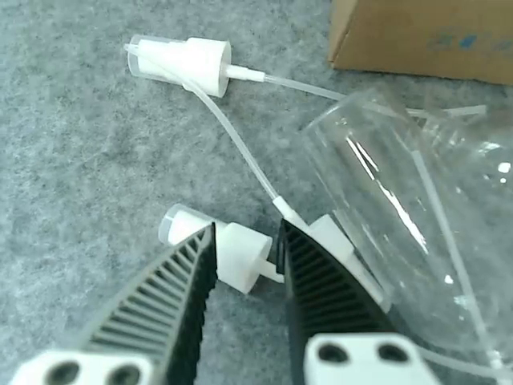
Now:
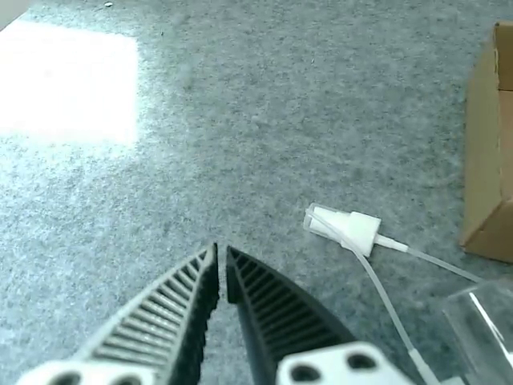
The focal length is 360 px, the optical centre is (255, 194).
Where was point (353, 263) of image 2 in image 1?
[205, 109]
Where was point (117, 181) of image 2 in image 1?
out of view
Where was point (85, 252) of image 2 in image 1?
out of view
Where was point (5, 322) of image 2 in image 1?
out of view
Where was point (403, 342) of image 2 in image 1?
[266, 190]
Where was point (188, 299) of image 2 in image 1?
on the gripper
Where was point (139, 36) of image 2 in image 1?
out of view
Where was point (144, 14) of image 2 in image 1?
out of view
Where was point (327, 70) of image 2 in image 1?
out of view
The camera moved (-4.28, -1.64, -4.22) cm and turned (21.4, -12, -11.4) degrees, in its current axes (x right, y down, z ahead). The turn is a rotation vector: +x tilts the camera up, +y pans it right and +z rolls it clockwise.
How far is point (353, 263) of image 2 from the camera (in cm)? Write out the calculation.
Match in image 1: (205, 109)
Lens distortion: small
Without the rotation = (205, 109) rotated by (-21.4, 12, 11.4) degrees = (285, 245)
Shift in x = 285 - 353 = -68 px
Pixels from centre = 285 - 255 = 30 px
Depth = (focal length × move right - pixels from centre × move ahead) / shift = (360 × (-4.28) - 30 × (-4.22)) / (-68) = (-1540.8 - (-126.6)) / (-68) = -1414.2 / (-68) = 20.8 cm
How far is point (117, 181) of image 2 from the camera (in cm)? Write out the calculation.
Match in image 1: out of view, so can't triangulate
Depth by eye ≈ 26.6 cm
